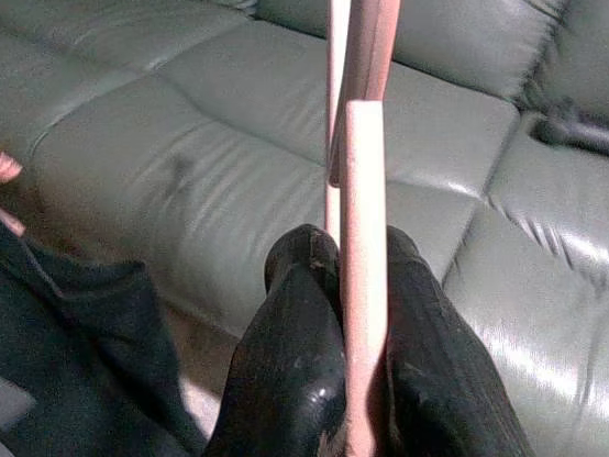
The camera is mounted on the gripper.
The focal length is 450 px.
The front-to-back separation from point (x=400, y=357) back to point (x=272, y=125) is 56.9 cm.
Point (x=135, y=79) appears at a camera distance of 68.8 cm.
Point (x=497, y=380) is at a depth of 6.1 cm.
